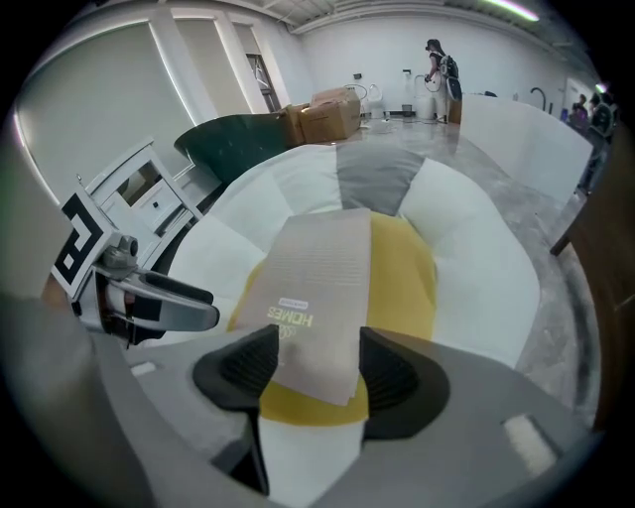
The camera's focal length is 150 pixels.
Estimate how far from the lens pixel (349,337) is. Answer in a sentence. Pixel (349,337) appears at a camera distance of 0.137 metres.
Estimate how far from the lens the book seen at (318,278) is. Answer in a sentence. The book seen at (318,278) appears at a camera distance of 0.192 metres.
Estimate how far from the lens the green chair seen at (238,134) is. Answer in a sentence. The green chair seen at (238,134) appears at a camera distance of 0.931 metres.
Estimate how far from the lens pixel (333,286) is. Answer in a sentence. Pixel (333,286) appears at a camera distance of 0.179 metres.
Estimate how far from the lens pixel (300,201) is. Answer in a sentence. Pixel (300,201) appears at a camera distance of 0.407 metres.
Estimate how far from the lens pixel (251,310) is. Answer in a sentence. Pixel (251,310) appears at a camera distance of 0.193 metres.
